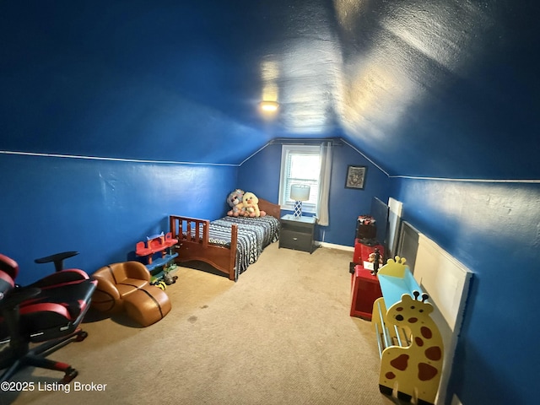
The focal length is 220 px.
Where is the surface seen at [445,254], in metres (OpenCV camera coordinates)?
(1.12, 0.33, 1.43)

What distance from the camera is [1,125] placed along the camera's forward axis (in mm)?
1360

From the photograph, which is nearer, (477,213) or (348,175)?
(477,213)

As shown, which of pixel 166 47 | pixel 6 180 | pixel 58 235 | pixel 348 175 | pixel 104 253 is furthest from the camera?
pixel 348 175

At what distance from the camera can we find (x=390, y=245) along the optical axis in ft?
9.29

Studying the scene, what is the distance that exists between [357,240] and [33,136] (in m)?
3.59

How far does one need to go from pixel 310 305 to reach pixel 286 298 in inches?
11.1

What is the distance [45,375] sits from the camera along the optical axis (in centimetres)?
146

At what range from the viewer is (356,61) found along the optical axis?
3.52 feet

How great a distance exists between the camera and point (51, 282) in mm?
1705

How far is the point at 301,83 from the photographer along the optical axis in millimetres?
1592

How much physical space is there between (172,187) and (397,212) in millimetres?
2962

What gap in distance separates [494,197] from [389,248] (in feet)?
6.49

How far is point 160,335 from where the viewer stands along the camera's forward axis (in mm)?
1861

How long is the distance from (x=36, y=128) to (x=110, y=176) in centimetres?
88

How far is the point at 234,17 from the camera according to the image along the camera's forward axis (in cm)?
90

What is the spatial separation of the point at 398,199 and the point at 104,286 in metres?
3.34

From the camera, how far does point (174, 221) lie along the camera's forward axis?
310cm

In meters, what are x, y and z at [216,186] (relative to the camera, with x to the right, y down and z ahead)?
(-1.01, -0.29, 4.19)

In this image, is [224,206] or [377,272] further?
[224,206]

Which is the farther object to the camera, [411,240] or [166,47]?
[411,240]

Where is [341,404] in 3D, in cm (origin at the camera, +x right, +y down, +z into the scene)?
(45, 127, 139)

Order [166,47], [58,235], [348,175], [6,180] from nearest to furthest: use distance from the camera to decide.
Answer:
[166,47] → [6,180] → [58,235] → [348,175]
